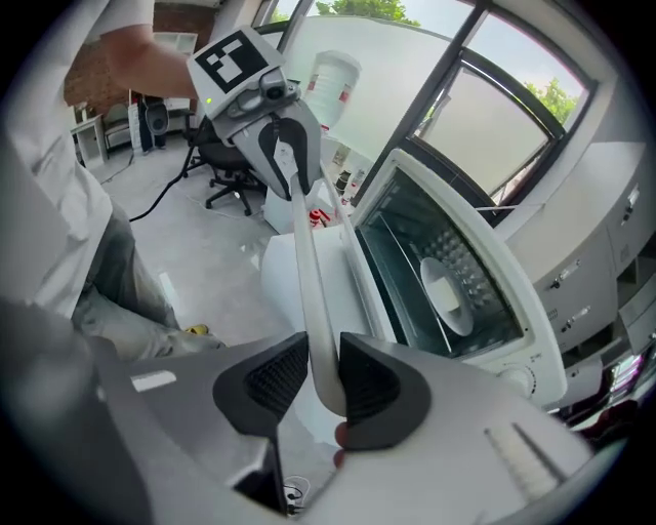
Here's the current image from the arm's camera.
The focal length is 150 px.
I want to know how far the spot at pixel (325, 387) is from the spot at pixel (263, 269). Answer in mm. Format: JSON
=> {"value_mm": 301}
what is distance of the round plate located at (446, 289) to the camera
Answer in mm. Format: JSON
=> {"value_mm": 201}
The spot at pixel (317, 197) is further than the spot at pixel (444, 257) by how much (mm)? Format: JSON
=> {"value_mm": 876}
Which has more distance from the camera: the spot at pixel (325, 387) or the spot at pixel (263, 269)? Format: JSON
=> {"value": "spot at pixel (263, 269)"}
